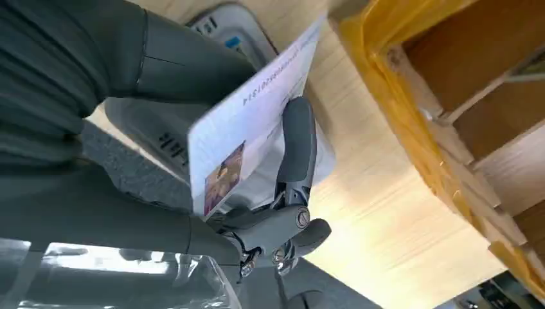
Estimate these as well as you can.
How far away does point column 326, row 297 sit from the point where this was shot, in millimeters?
Point column 326, row 297 sits about 2019 mm away.
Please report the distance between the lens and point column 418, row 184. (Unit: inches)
I'd say 10.0 in.
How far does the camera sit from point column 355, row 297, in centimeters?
About 211.9 cm.
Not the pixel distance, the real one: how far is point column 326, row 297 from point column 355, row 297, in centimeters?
Approximately 27.2 cm.
